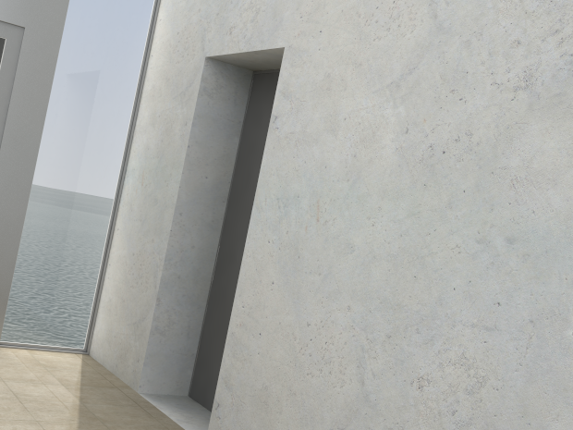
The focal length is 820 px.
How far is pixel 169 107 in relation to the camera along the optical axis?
209 inches

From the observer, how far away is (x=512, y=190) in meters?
2.87

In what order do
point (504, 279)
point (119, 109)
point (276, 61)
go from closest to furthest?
point (504, 279), point (276, 61), point (119, 109)

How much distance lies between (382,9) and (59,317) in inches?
128

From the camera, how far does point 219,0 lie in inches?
195

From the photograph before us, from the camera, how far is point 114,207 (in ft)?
18.9

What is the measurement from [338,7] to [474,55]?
99 centimetres

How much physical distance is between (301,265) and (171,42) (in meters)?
2.33

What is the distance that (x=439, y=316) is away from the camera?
305 cm

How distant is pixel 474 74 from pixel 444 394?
3.85 feet

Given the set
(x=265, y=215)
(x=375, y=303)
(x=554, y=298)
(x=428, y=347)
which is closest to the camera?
(x=554, y=298)

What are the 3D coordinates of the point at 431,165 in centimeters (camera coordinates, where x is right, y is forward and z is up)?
(56, 321, 19)

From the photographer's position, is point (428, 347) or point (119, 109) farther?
point (119, 109)

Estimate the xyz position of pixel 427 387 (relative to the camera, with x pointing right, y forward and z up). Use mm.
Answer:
(509, 3041, -627)

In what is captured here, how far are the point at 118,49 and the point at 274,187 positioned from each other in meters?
2.16

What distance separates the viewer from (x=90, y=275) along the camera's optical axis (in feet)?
18.8

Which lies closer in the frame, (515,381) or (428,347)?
(515,381)

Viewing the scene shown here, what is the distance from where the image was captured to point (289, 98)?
412 cm

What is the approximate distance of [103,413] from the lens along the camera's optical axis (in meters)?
4.40

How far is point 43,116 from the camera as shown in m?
5.30

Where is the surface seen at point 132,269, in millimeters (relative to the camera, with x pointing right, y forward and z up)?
(-1015, 5362, -360)

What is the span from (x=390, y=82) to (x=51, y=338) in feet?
10.8

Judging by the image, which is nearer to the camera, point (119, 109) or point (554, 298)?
point (554, 298)
